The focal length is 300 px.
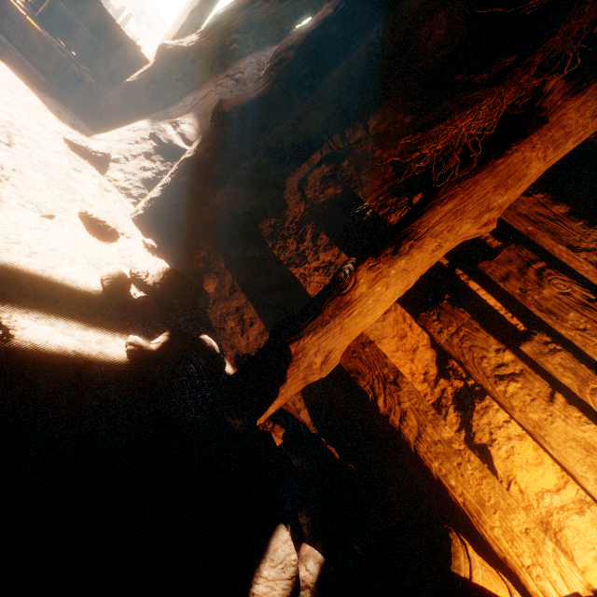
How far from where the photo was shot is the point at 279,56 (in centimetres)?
248

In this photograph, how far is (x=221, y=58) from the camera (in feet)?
10.9

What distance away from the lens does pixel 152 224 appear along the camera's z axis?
2693mm

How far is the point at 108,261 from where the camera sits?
6.39 ft

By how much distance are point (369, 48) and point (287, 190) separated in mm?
1459

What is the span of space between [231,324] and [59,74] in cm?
317

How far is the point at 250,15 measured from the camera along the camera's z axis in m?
3.06

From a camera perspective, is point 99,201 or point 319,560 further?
point 99,201

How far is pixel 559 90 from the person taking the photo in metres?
1.50

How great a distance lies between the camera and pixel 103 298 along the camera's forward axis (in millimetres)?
1646

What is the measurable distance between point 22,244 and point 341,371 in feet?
7.14

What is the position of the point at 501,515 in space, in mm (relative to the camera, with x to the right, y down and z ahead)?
(1004, 1073, 1477)

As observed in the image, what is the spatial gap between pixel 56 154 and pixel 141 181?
72 cm

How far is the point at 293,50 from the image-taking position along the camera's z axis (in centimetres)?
245

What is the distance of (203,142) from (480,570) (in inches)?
130

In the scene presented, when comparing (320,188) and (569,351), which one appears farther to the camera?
(320,188)

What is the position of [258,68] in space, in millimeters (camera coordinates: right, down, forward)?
(-410, -2377, 3086)

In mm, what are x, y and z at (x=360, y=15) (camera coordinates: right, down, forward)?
(504, -2301, 2426)

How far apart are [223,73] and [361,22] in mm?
1631

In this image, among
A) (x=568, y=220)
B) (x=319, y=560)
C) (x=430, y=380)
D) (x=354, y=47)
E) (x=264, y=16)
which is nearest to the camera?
(x=319, y=560)

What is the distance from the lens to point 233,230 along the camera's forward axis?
9.57 ft

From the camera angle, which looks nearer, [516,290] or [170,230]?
[516,290]

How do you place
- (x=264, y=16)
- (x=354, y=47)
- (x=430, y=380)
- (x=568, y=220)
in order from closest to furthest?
(x=568, y=220)
(x=430, y=380)
(x=354, y=47)
(x=264, y=16)
